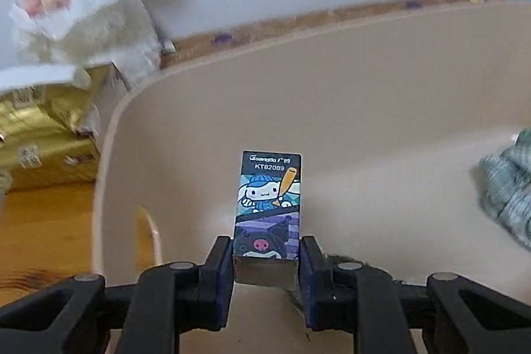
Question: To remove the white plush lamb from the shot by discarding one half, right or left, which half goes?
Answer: left

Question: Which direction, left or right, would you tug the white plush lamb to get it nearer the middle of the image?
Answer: right

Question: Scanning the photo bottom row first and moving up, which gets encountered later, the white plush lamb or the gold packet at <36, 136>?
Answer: the white plush lamb

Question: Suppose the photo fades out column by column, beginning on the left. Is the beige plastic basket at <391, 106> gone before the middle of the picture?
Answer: no

